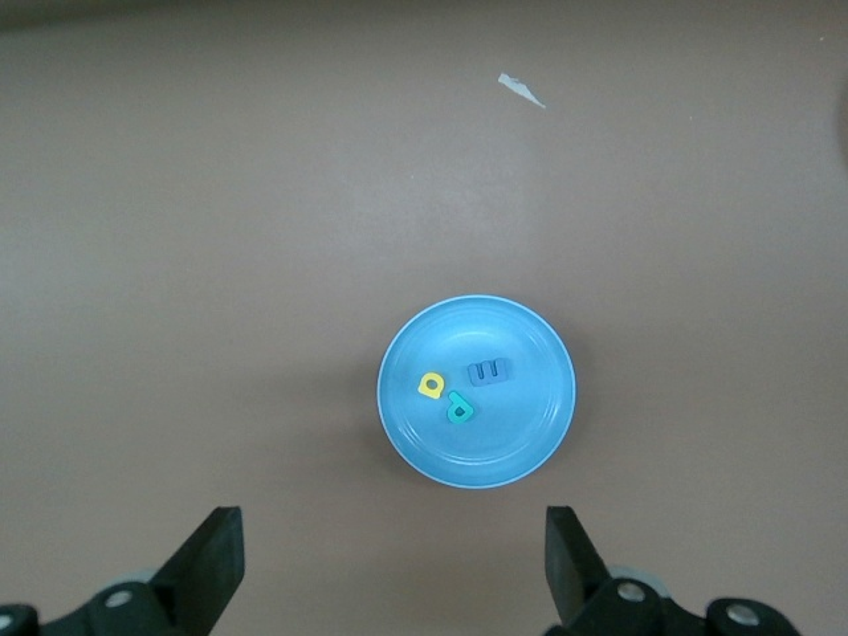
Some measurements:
(1) Verify: TCP axis passes within 2 in of the blue plate seen at column 530, row 444. (yes/no)
Solution: no
(2) How far must you still advance to be level with the blue plate seen at column 530, row 444, in inches?
Solution: 13.9
